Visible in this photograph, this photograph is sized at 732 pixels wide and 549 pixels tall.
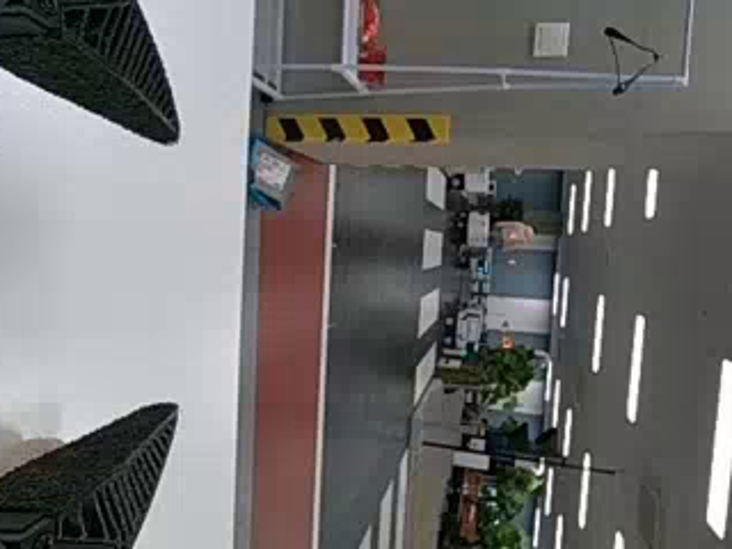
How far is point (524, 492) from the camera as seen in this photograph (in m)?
11.108

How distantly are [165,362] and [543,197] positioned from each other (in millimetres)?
13230

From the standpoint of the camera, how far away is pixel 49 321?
0.279 meters

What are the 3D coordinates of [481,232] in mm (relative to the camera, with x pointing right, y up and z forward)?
(2457, 899, 10479)

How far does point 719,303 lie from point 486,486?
28.682 feet

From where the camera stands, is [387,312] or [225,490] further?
[387,312]

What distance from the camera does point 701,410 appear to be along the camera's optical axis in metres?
3.922

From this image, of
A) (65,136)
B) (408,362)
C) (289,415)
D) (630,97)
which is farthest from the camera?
(408,362)

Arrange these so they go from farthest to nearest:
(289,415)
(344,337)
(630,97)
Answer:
1. (344,337)
2. (289,415)
3. (630,97)

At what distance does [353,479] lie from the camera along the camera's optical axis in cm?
419.0

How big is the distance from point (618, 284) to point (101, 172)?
25.382ft

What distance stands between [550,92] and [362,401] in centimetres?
312.7

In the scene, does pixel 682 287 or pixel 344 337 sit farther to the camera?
pixel 682 287

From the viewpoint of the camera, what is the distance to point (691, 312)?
14.063 ft

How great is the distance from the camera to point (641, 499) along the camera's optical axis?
5205 millimetres

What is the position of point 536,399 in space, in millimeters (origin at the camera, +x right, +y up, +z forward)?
(4165, -3049, 11993)

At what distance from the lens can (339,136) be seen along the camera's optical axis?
209.8cm

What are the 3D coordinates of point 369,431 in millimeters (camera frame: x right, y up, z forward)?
(34, -1447, 4576)

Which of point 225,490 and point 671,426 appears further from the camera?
point 671,426

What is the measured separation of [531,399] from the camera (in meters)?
12.004

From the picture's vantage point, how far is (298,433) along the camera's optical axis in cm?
303.6

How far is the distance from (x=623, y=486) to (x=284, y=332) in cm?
531.6

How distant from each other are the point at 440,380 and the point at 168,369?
8.278 m
